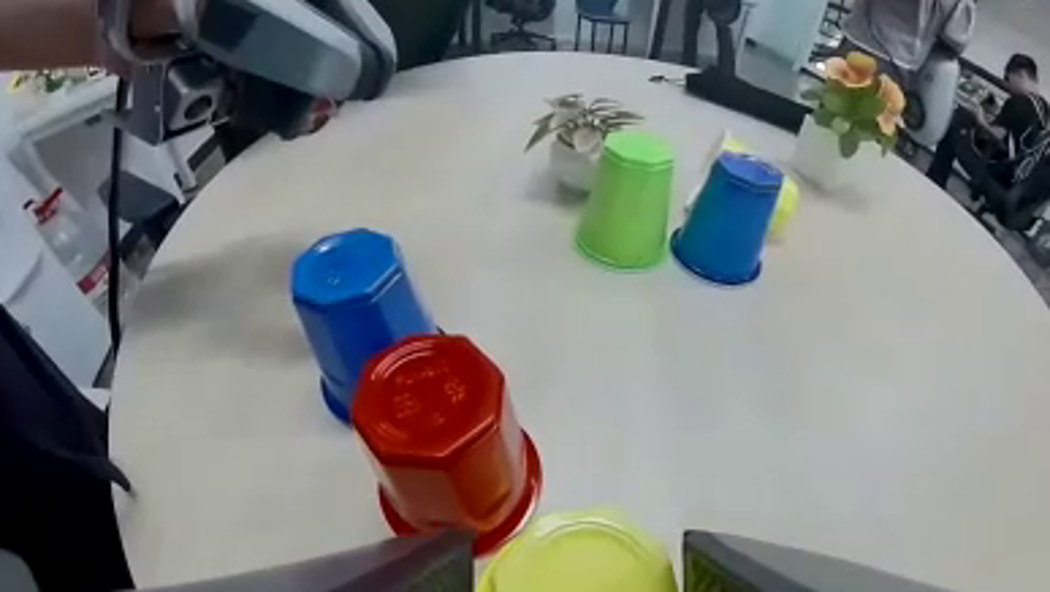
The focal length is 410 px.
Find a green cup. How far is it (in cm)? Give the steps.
Location: (625, 229)
Endpoints: (613, 268), (654, 136)
Span in the image = sqrt((654 - 613)**2 + (268 - 136)**2) = 138 px
Real span ~ 9.2 cm
Distance from the camera = focal length * real span / span in the image = 410 * 9.2 / 138 = 27.3 cm
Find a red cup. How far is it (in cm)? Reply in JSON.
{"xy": [432, 411], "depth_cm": 11.7}
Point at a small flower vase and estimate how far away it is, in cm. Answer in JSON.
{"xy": [818, 161], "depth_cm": 39.7}
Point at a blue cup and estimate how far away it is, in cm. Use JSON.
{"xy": [354, 297], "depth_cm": 14.3}
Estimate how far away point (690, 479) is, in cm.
19.2
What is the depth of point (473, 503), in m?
0.130
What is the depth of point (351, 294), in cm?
14.3
